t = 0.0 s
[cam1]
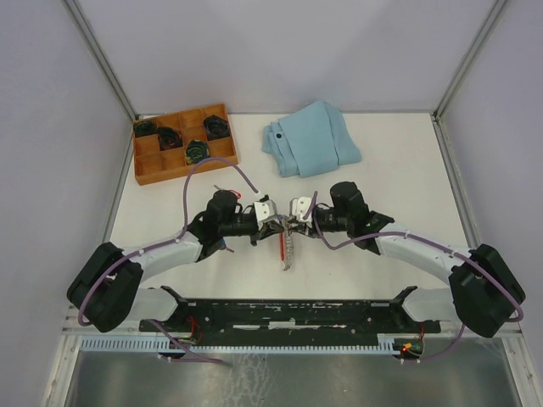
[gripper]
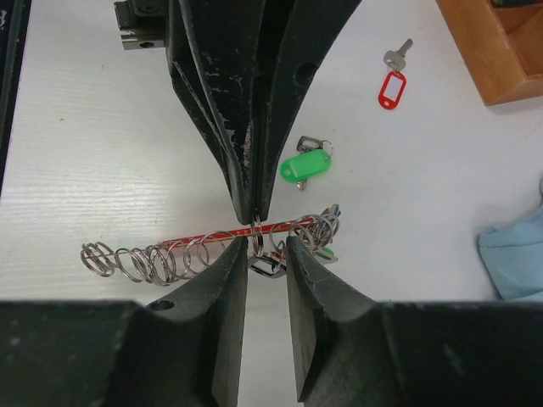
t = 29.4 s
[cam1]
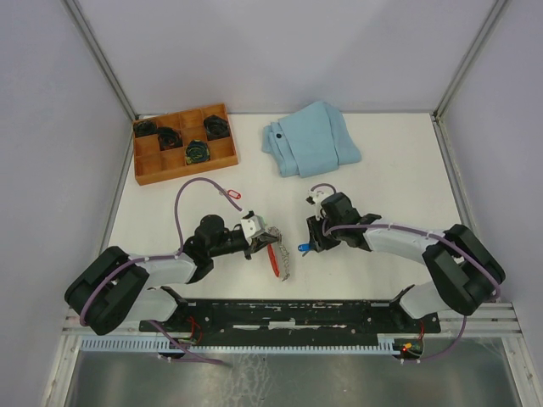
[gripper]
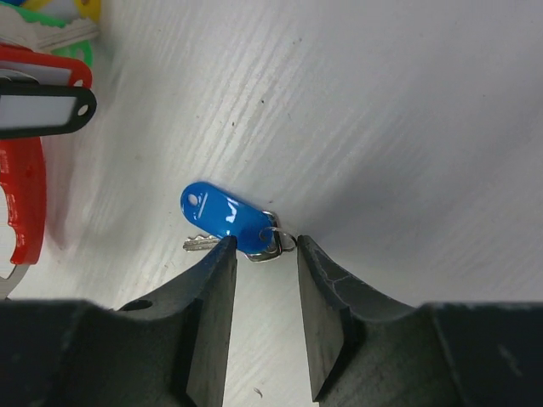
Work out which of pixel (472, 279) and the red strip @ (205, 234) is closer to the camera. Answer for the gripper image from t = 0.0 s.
red strip @ (205, 234)
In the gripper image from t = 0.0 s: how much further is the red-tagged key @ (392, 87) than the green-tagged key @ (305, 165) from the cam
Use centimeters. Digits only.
5.4
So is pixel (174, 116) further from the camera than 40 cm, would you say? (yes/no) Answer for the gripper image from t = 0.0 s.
no
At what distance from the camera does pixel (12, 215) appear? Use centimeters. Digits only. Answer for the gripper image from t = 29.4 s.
16.2
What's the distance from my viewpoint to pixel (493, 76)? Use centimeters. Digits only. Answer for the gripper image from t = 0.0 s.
35.5
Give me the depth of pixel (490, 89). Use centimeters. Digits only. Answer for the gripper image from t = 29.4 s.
11.3
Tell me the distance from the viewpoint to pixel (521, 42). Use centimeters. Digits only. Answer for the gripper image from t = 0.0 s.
39.0
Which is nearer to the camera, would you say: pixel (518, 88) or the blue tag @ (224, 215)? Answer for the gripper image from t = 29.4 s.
pixel (518, 88)
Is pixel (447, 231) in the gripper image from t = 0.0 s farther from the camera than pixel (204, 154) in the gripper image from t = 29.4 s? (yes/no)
yes
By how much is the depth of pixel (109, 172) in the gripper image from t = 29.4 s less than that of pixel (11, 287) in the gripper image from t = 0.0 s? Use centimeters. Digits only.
5.4
